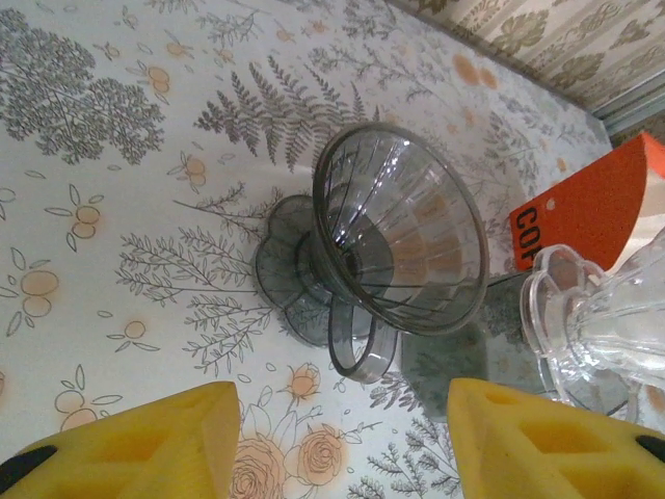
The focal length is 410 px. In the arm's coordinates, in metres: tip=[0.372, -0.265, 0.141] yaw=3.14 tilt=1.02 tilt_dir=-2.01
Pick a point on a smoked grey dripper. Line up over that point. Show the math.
Smoked grey dripper: at (400, 229)
Spot straight below the gripper: (194, 417)
Gap right in the image ~ 0.088 m
Gap up in the image ~ 0.099 m
Image right, in the arm's axes = (cos(yaw), sin(yaw)) = (cos(3.14), sin(3.14)) = (-1.000, 0.002)
Image up, in the arm's axes = (-sin(yaw), cos(yaw)) = (-0.002, -1.000)
Move = gap right * image right + gap up * image up = 0.088 * (-1.000, 0.002) + 0.099 * (-0.002, -1.000) = (-0.088, -0.099) m
Goal = tip + move = (0.372, -0.265) + (-0.088, -0.099) = (0.284, -0.364) m
Length of the move = sqrt((-0.088)**2 + (-0.099)**2) = 0.132 m
Lined up before the move (within 0.02 m)? 0.132 >= 0.02, so no
